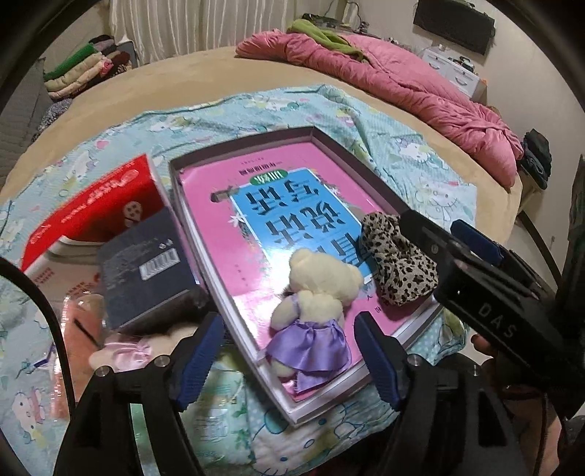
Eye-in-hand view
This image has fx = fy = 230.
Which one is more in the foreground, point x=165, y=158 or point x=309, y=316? Point x=309, y=316
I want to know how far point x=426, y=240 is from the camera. 11.0 cm
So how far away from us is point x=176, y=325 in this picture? 14.4 cm
